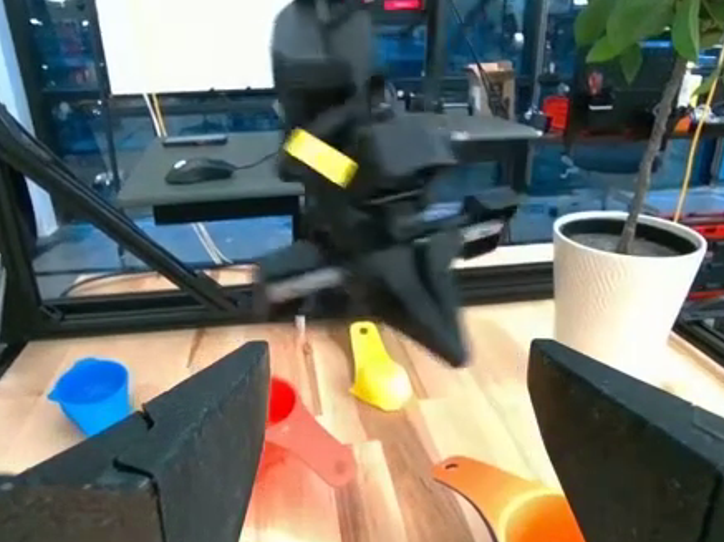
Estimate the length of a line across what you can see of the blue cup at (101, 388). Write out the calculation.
Real span ≈ 6.5 cm
Opposite edges: (70, 419), (124, 367)
Span in the image = √((124 - 70)² + (419 - 367)²) = 75 px
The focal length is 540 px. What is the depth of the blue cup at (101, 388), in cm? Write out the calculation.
Depth = focal length · real span / span in the image = 540 · 6.5 / 75 = 46.8 cm
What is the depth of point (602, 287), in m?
0.474
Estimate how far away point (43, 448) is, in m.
0.441
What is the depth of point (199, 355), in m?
0.573
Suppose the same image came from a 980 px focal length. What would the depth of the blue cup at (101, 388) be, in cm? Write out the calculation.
Depth = focal length · real span / span in the image = 980 · 6.5 / 75 = 84.9 cm
